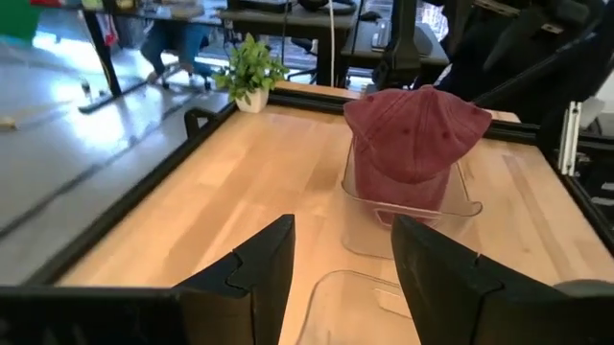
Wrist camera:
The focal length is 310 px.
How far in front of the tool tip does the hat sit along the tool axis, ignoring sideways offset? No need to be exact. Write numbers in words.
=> Thirty-one centimetres.
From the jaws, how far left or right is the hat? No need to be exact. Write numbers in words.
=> Right: thirteen centimetres.
